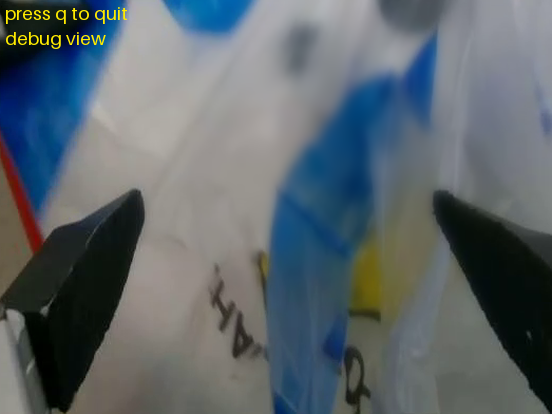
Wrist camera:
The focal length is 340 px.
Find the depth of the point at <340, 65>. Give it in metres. 0.262
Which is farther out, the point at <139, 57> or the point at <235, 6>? point at <139, 57>
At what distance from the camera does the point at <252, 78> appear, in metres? 0.349
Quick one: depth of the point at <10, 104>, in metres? 0.135
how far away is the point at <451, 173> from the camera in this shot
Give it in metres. 0.246
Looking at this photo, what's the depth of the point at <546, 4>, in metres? 0.213
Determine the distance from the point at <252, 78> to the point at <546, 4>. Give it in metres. 0.231
